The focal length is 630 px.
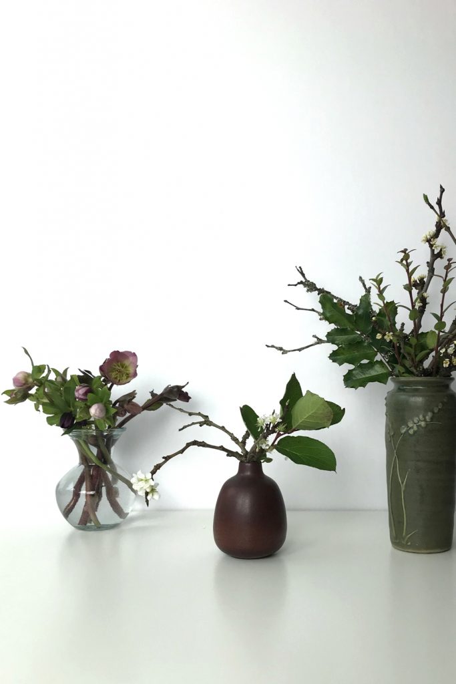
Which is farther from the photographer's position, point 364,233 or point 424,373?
point 364,233

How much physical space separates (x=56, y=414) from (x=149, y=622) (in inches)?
16.8

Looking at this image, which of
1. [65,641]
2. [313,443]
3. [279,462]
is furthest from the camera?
[279,462]

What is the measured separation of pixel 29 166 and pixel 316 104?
556mm

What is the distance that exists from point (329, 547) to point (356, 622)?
284 millimetres

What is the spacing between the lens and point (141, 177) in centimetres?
120

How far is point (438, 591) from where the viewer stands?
0.77 meters

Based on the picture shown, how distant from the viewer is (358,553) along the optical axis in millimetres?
932

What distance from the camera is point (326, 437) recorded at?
1178 mm

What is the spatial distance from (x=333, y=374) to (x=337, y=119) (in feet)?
1.56

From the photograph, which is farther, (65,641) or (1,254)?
(1,254)

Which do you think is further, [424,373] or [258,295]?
[258,295]

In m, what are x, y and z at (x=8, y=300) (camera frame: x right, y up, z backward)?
(-0.42, 0.08, -1.20)

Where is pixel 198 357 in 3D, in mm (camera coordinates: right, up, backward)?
(-55, -29, -1187)

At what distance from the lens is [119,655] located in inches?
23.9

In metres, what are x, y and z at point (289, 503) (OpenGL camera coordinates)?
(0.11, -0.30, -1.18)

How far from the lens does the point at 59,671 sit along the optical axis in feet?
1.90

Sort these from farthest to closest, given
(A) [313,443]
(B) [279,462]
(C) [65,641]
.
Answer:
1. (B) [279,462]
2. (A) [313,443]
3. (C) [65,641]

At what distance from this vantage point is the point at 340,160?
1184mm

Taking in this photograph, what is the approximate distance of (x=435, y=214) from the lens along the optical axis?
1.18 m

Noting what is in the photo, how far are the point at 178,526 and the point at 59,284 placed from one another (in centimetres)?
50

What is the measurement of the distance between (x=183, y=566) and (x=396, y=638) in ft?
1.10

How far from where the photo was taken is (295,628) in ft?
2.19
